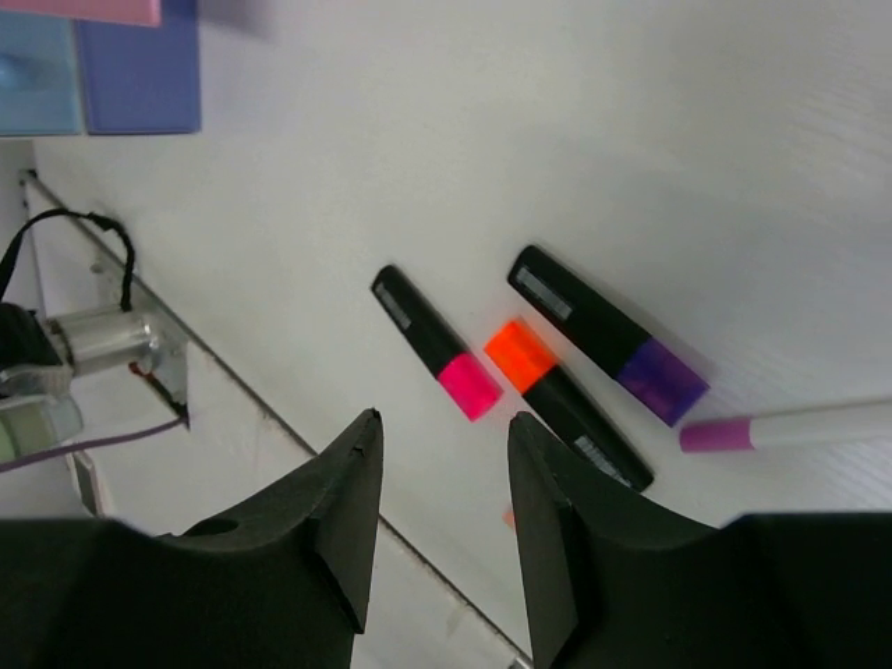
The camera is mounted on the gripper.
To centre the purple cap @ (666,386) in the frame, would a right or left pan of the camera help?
Right
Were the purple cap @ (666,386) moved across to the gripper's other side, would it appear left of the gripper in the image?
Yes
